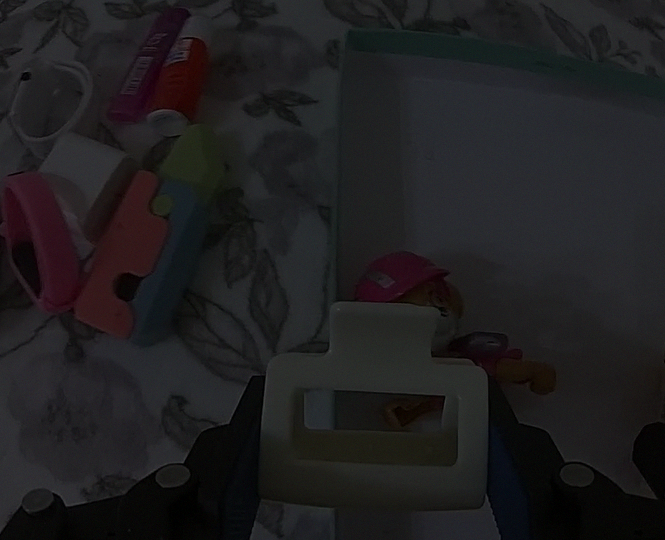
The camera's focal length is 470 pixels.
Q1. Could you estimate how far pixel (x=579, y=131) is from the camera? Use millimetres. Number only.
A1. 230

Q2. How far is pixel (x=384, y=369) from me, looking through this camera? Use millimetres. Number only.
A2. 104

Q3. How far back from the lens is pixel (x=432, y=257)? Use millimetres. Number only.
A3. 205

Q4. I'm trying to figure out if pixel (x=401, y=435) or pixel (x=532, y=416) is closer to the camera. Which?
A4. pixel (x=401, y=435)

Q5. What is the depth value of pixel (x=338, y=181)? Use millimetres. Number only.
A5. 191

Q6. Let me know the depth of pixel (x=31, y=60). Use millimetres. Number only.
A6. 243

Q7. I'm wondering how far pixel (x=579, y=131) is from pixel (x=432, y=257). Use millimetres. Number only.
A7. 122

